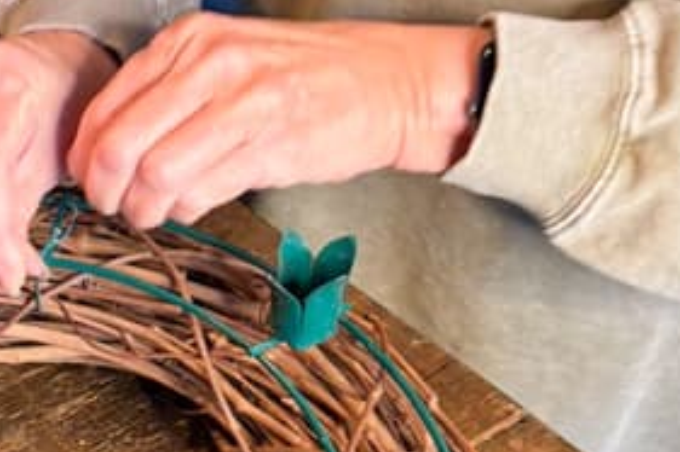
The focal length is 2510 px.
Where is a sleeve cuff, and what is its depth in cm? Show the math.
Position in the image: (550, 117)
Opposite edges: (521, 206), (581, 22)
Span in pixels = sqrt((581 - 521)^2 + (206 - 22)^2) = 194 px
Actual span: about 6.8 cm
Distance = focal length * actual span / span in pixels = 2510 * 6.8 / 194 = 88.0 cm
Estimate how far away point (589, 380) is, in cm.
105.7
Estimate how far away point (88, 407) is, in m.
0.890
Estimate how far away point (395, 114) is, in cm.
88.6
